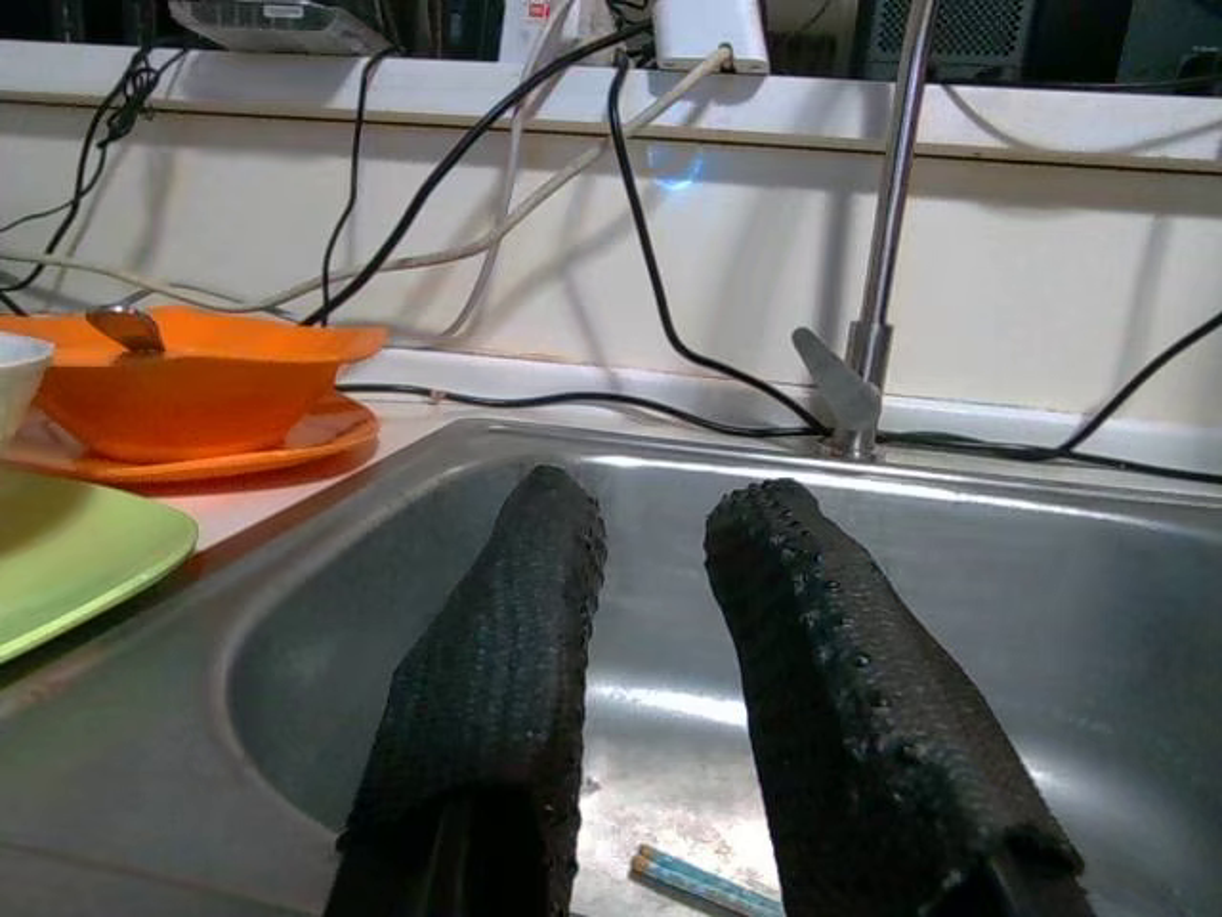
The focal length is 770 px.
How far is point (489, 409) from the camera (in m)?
0.572
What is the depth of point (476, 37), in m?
0.584
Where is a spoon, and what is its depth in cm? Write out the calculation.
Pixel: (128, 325)
Edges: (98, 306), (163, 348)
Span in pixels = √((163 - 98)² + (348 - 306)²) = 77 px
Real span ≈ 3.1 cm
Distance = focal length × real span / span in pixels = 770 × 3.1 / 77 = 31.0 cm
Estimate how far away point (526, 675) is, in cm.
6.4
